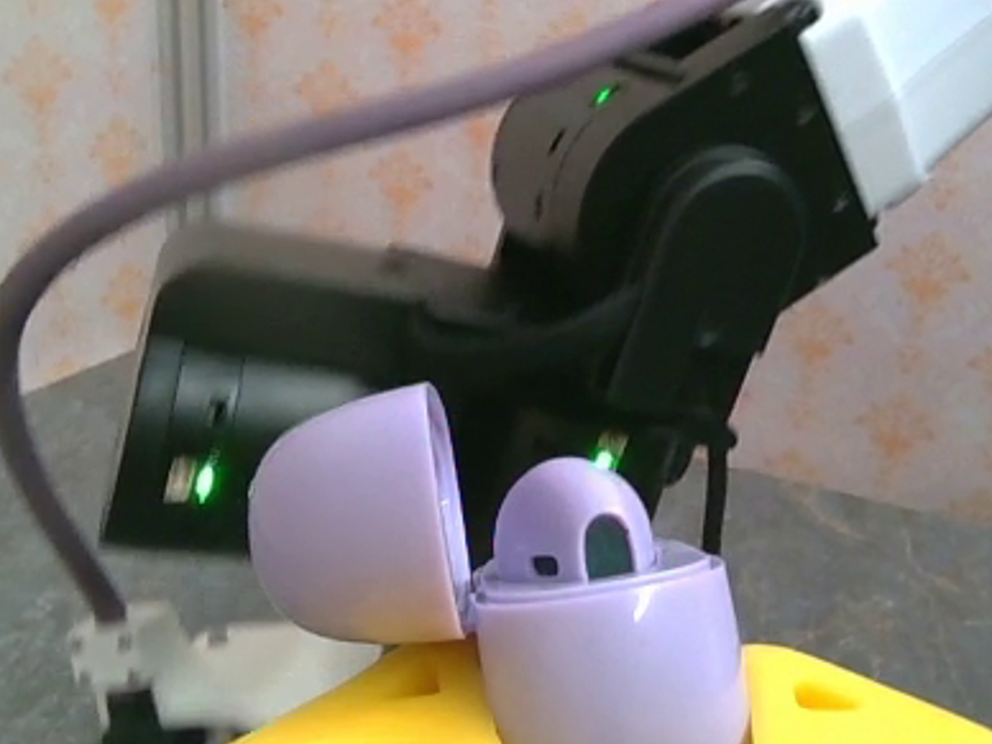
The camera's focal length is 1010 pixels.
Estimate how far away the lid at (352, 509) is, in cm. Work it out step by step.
Actual size ≈ 1.8 cm
Endpoints: (336, 409), (374, 641)
Size in pixels = sqrt((374 - 336)^2 + (641 - 409)^2) = 235 px
Distance = focal length * actual size / size in pixels = 1010 * 1.8 / 235 = 7.7 cm
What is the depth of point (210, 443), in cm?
19.0
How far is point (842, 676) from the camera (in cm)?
8.0
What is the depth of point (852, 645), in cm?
55.1
